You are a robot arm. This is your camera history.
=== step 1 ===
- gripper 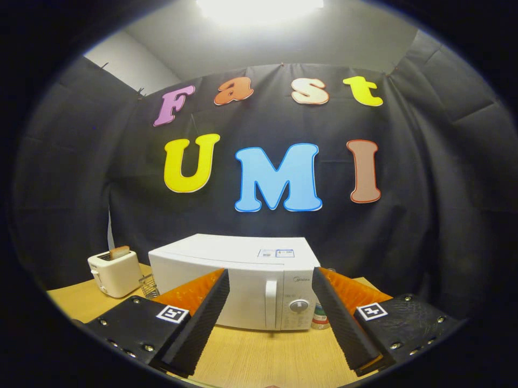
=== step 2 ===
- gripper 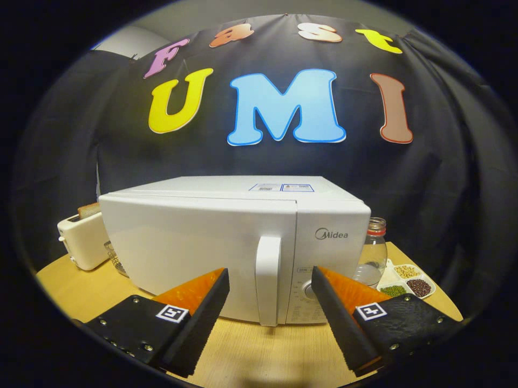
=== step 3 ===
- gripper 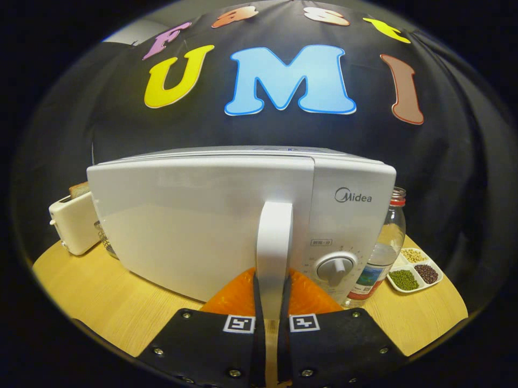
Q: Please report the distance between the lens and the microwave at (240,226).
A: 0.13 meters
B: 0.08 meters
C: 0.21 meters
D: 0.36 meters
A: A
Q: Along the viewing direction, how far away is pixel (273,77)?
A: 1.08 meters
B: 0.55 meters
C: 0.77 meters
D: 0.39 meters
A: D
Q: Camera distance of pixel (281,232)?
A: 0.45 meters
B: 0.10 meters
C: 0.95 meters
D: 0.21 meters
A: B
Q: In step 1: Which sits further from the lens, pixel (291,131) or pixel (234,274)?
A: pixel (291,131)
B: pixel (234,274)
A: A
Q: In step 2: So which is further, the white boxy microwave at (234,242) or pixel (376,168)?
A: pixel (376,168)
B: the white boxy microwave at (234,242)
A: A
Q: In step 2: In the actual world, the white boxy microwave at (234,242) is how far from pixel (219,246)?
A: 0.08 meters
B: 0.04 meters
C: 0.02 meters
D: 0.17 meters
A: C
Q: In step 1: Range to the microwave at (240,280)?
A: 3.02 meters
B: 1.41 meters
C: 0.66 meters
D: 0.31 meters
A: D
